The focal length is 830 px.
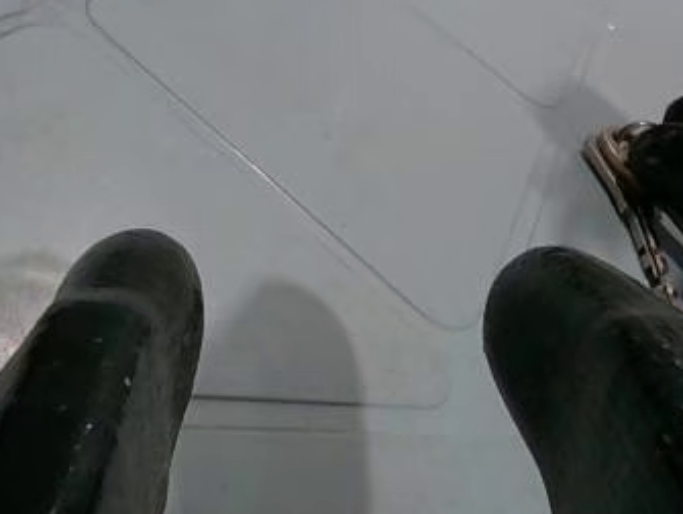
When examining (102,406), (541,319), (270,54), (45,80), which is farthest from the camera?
(270,54)

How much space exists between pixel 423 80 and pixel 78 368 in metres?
0.16

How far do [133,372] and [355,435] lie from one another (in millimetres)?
62

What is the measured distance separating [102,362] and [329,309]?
0.08 meters

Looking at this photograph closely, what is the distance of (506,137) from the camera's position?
0.22 m

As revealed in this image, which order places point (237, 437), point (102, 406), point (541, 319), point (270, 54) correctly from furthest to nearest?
point (270, 54) → point (237, 437) → point (541, 319) → point (102, 406)

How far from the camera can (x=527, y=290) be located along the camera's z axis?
96 mm

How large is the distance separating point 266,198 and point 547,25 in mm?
173

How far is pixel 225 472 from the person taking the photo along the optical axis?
0.368 feet

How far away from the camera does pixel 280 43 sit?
191 millimetres

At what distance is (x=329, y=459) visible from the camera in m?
0.12

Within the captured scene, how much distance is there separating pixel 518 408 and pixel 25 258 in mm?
73

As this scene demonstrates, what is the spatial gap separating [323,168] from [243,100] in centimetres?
2.2

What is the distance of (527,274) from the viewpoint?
0.10m

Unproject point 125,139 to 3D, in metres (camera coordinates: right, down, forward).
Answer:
(-0.039, -0.021, 0.145)

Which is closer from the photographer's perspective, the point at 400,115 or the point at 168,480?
the point at 168,480

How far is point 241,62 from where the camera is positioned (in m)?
0.18

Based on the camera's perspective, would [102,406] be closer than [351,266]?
Yes

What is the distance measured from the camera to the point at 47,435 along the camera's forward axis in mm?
62

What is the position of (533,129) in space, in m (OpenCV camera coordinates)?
(0.052, -0.035, 0.226)

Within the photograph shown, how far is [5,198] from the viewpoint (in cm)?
12.4

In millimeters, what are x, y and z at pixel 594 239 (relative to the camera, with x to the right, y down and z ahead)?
(61, -4, 204)
